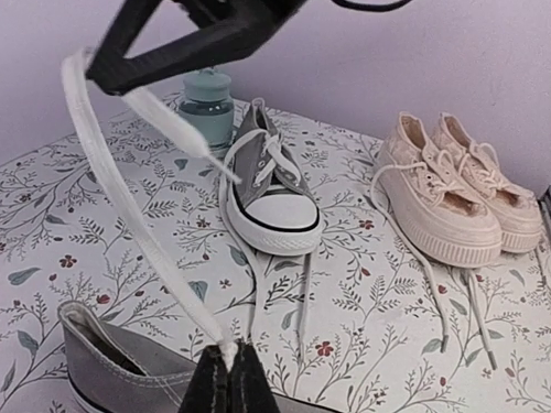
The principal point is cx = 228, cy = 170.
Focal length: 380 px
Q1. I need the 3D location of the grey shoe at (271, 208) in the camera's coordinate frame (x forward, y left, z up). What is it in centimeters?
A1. (34.6, -4.0, -3.6)

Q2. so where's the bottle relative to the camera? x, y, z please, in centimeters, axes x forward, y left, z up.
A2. (50.8, 3.1, 8.4)

